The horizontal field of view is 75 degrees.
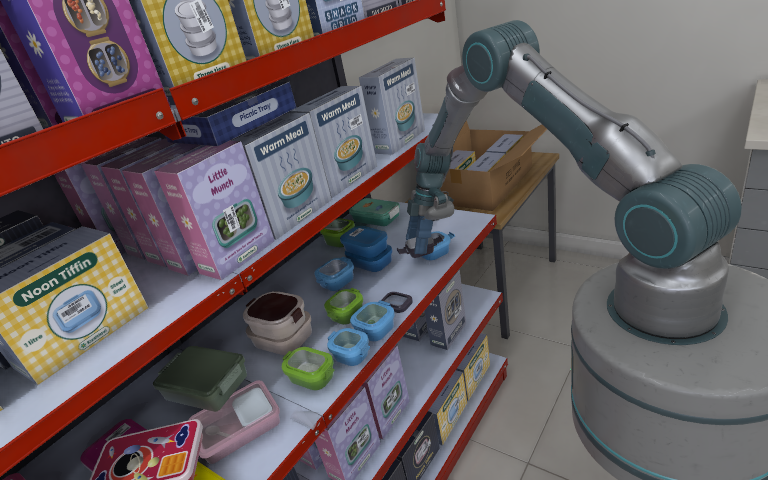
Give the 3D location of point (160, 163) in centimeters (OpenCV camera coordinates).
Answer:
(-39.6, -13.6, 88.9)

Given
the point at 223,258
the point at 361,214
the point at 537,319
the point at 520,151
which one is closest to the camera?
the point at 223,258

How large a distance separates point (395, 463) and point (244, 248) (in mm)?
855

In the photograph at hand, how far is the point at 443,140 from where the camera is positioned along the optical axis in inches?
44.70

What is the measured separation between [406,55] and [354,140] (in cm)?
109.8

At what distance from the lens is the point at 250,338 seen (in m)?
1.254

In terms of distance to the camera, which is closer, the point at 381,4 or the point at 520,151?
the point at 381,4

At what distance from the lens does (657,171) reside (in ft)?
2.316

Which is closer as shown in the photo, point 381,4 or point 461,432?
point 381,4

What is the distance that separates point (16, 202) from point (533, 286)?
2136 millimetres

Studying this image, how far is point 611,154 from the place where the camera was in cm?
73.5

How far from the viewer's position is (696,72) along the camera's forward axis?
198.9 centimetres

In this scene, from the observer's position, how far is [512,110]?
2500 millimetres

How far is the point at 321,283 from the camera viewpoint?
1431 mm

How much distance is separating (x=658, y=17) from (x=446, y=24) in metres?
0.885

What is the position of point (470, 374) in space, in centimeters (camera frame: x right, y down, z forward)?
(31.0, 48.2, 179.4)

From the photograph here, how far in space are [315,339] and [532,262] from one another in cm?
172.2

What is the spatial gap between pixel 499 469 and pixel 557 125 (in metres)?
1.311

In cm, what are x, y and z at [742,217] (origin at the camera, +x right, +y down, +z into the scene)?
(116.3, -7.3, 162.5)

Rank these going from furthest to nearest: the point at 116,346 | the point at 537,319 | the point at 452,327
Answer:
1. the point at 537,319
2. the point at 452,327
3. the point at 116,346

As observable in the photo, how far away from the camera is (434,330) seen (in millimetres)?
1589

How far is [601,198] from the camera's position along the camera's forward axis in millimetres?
2474
